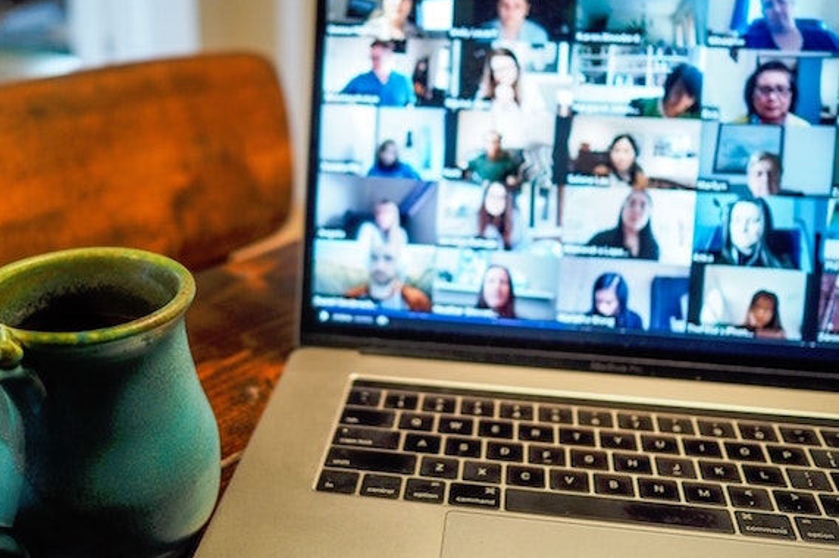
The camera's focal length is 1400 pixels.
est. distance the keyboard key at <616, 511> to the glazed mug rim at <83, 265> ... 0.231 m.
est. distance the surface at <541, 115> to the surface at <522, 102> ... 0.011 m.
est. distance the surface at <94, 375> to the surface at <143, 383> ... 0.020 m.
the surface at <522, 102> vs the glazed mug rim at <83, 265> nearer camera ... The glazed mug rim at <83, 265>.
depth at the keyboard key at <616, 511> ... 0.555 m.
